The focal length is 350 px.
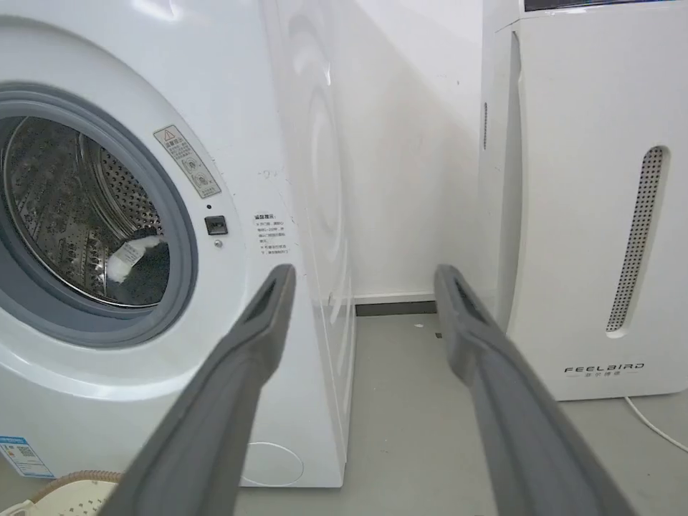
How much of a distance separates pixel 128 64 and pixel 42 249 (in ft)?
1.312

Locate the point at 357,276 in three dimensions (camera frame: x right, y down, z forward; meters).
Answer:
(0.040, 0.054, 0.995)

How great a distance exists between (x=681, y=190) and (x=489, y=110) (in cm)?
30.2

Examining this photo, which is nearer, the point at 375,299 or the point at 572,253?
the point at 572,253

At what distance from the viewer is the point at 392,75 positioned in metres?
0.772

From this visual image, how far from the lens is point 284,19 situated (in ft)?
1.196

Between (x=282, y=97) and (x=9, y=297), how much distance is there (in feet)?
1.560

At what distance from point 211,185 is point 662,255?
0.648 m

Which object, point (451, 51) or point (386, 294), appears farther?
point (386, 294)

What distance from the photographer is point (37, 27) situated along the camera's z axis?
1.086ft

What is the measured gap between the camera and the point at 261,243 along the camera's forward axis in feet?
1.277

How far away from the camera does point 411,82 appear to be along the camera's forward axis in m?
0.774

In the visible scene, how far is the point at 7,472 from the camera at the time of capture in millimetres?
697

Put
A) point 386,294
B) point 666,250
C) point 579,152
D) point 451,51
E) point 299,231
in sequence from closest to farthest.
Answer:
point 299,231 → point 579,152 → point 666,250 → point 451,51 → point 386,294

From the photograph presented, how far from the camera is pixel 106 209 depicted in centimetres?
59.9

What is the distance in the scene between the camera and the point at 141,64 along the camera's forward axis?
1.067 ft

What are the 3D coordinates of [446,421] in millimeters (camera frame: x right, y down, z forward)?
(202, 324, 687)

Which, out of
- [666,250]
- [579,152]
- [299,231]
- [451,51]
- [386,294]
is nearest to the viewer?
[299,231]

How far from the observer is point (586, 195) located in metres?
0.482

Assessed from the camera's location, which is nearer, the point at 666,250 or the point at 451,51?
the point at 666,250

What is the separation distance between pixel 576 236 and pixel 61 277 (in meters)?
0.806

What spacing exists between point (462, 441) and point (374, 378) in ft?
0.780

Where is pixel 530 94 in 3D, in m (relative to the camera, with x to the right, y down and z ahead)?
(0.244, -0.214, 0.446)
